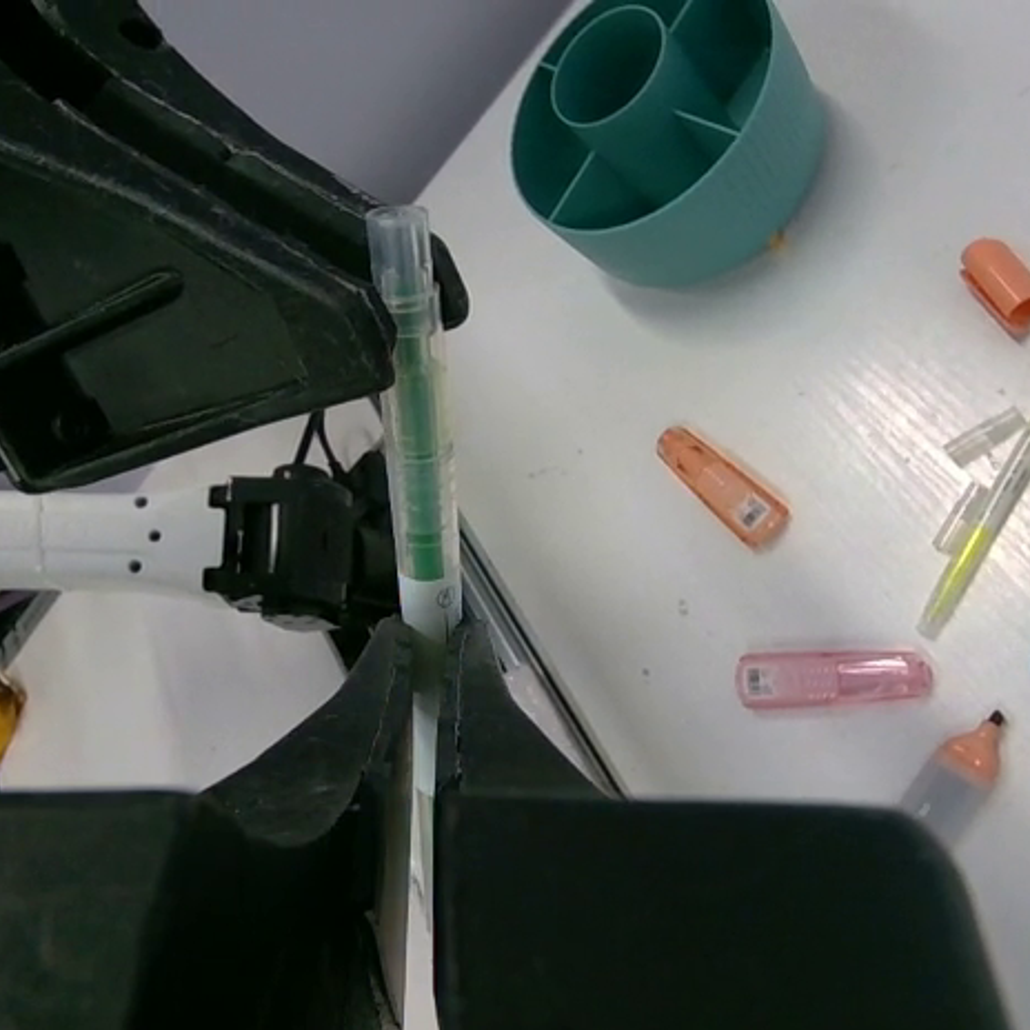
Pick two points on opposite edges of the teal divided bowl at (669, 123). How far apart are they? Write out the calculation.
True size ≈ 16.1 cm
Edge pixels: (513, 144), (822, 144)
Size in pixels = 822 - 513 = 309 px
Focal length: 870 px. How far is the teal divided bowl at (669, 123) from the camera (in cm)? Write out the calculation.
Distance from the camera = focal length · true size / size in pixels = 870 · 16.1 / 309 = 45.3 cm
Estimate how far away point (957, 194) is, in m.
0.42
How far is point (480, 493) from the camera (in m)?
0.57
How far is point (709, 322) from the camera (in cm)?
48.9
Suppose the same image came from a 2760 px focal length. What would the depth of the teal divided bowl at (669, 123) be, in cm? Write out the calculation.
Distance from the camera = focal length · true size / size in pixels = 2760 · 16.1 / 309 = 143.8 cm
